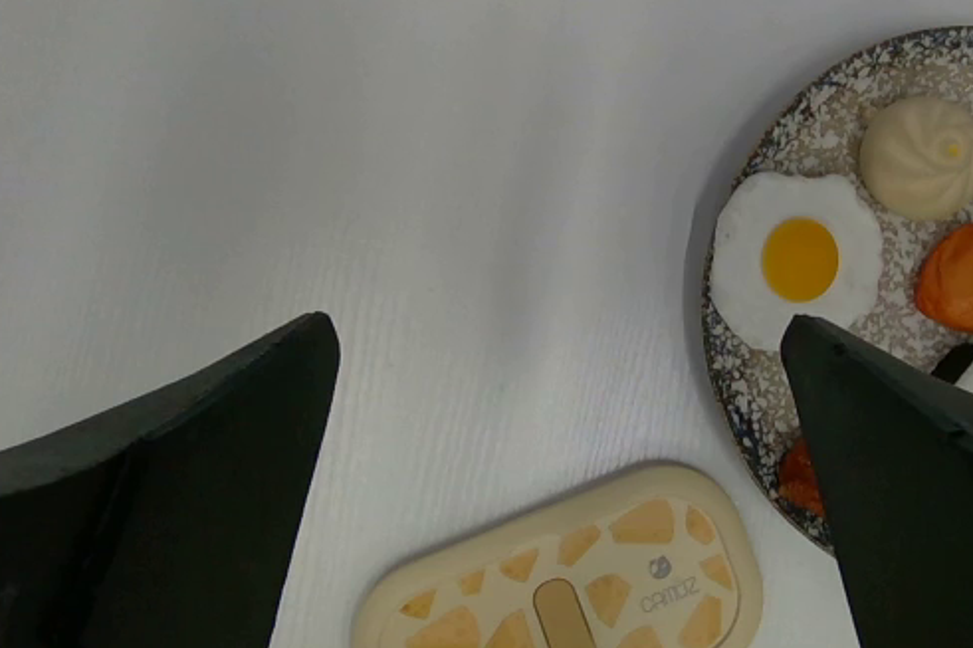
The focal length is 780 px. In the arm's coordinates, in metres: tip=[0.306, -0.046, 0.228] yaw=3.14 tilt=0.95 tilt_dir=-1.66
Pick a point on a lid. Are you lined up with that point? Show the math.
Lid: at (563, 609)
Going straight down, the gripper lands at: (514, 318)
Gap right in the image ~ 0.024 m
Gap up in the image ~ -0.132 m
Image right, in the arm's axes = (cos(yaw), sin(yaw)) = (cos(3.14), sin(3.14)) = (-1.000, 0.002)
Image up, in the arm's axes = (-sin(yaw), cos(yaw)) = (-0.002, -1.000)
Move = gap right * image right + gap up * image up = 0.024 * (-1.000, 0.002) + (-0.132) * (-0.002, -1.000) = (-0.024, 0.132) m
Goal = tip + move = (0.306, -0.046) + (-0.024, 0.132) = (0.282, 0.086) m
Length of the move = sqrt((-0.024)**2 + 0.132**2) = 0.134 m
Lined up (within 0.02 m)? 0.134 >= 0.02, so no
